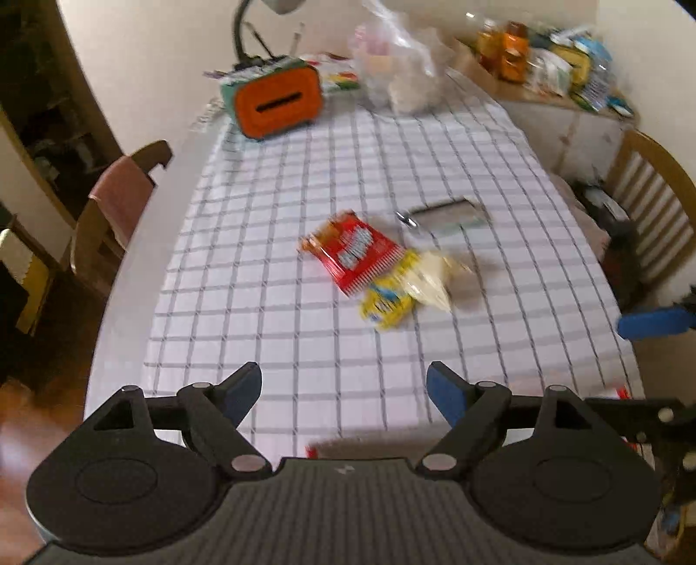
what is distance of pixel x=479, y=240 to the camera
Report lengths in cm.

I'd estimate 43.8 centimeters.

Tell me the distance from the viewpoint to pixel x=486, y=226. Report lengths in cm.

Approximately 45.1 centimeters.

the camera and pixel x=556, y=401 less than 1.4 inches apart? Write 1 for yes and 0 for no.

0

